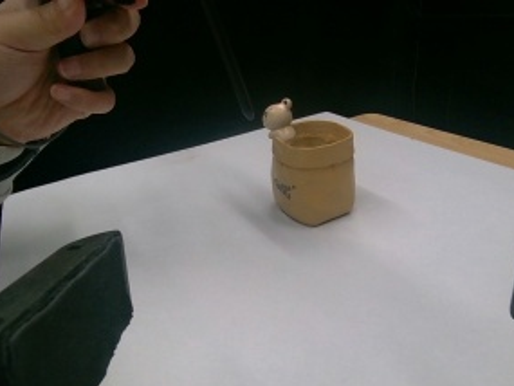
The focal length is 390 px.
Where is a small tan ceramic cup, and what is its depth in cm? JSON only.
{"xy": [314, 170], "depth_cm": 33.4}
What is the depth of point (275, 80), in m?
1.217
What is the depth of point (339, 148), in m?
0.330
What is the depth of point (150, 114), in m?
1.007
